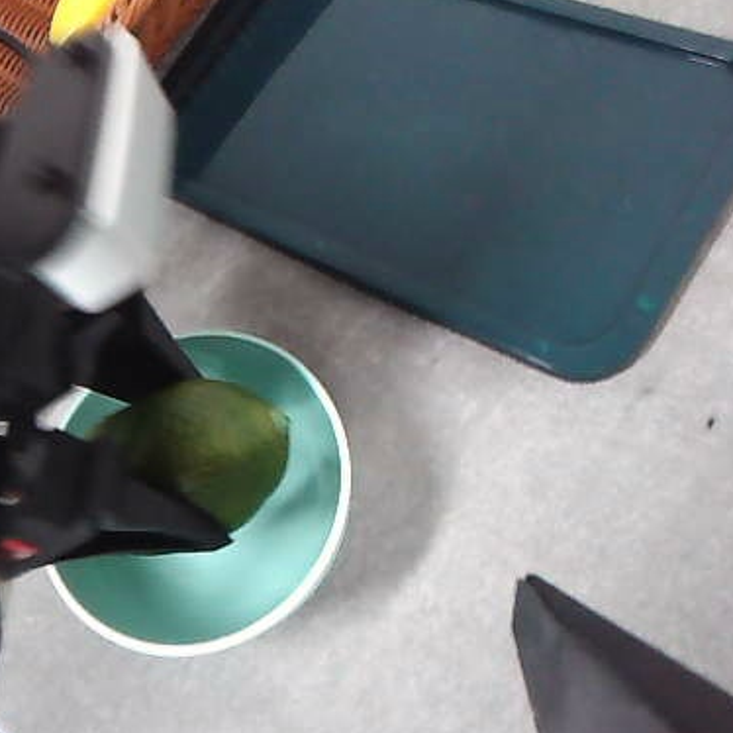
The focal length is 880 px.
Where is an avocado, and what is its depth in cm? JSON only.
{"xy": [196, 447], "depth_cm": 26.2}
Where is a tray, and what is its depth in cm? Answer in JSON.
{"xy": [475, 144], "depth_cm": 39.4}
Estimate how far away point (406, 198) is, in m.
0.394
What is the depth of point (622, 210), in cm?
36.1
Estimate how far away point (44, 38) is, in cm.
49.2
